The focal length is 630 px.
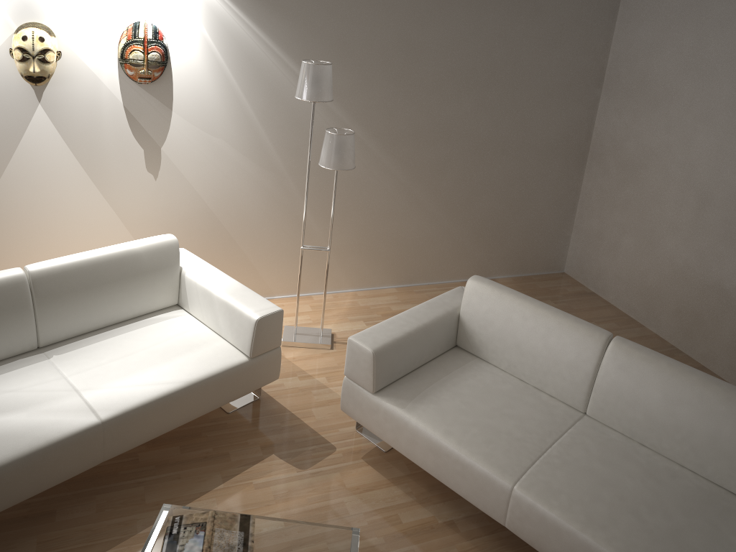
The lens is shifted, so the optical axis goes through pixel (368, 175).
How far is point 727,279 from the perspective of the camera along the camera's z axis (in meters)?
3.83

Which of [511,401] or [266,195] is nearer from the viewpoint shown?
[511,401]

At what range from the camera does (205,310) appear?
122 inches

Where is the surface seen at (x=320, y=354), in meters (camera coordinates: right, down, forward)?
(-0.27, 1.04, 3.66)

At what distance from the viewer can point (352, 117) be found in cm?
408

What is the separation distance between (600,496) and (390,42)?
2749 millimetres

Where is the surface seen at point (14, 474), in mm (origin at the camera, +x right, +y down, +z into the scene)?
(-1225, 1036, 2178)

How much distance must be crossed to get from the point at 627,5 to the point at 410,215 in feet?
7.14

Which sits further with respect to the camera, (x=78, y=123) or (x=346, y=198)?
(x=346, y=198)

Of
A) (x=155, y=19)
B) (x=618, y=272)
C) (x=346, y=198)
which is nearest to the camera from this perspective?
(x=155, y=19)

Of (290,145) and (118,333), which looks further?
(290,145)

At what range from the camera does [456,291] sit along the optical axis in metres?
3.34

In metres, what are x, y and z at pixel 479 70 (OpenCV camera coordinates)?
(0.76, -0.72, 4.32)

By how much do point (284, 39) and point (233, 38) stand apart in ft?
1.01

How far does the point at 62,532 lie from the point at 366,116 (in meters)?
2.70

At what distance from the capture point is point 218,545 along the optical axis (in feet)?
6.64

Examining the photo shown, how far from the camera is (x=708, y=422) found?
241 centimetres

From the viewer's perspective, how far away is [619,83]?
461 cm

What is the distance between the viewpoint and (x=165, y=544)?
2025 millimetres

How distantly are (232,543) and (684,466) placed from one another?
1735mm

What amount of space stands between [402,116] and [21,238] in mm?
2405

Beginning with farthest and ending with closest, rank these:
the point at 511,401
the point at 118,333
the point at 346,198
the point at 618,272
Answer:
the point at 618,272 > the point at 346,198 > the point at 118,333 > the point at 511,401

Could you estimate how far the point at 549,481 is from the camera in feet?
7.61
